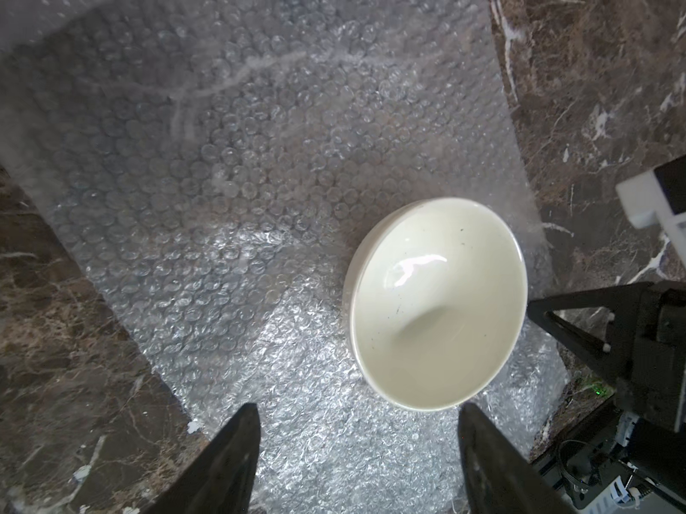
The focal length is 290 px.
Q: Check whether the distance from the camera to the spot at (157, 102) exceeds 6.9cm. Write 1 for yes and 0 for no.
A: 1
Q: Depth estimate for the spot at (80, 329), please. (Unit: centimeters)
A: 17.2
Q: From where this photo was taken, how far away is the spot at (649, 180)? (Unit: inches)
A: 6.7
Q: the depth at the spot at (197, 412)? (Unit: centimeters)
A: 19.4
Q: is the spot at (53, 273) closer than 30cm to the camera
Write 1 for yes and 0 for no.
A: 1
